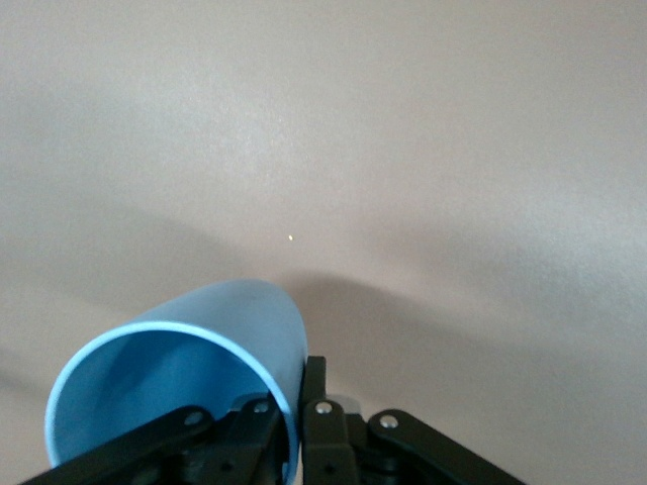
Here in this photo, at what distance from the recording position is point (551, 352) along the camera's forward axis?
0.263m

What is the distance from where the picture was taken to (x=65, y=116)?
274mm

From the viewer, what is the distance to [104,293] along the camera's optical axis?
290 mm

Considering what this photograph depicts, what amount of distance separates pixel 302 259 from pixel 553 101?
0.618 feet

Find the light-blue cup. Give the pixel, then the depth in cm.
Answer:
[173,375], 17.2 cm

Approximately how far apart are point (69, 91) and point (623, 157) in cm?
36.9

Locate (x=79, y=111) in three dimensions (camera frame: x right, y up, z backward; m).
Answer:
(-0.173, 0.095, -0.272)

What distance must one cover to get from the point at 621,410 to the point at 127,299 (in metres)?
0.356

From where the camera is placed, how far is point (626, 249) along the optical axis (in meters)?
0.249

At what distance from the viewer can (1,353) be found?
1.004 ft

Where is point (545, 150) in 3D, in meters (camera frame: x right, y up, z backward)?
(0.138, 0.061, -0.246)

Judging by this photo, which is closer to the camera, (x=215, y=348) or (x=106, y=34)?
(x=215, y=348)

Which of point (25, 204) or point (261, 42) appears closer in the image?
point (261, 42)

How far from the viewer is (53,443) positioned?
0.379ft

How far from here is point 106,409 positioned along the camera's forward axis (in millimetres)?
137

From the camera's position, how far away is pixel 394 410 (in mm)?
118

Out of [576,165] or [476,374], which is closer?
[576,165]

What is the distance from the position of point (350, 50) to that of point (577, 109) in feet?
0.481
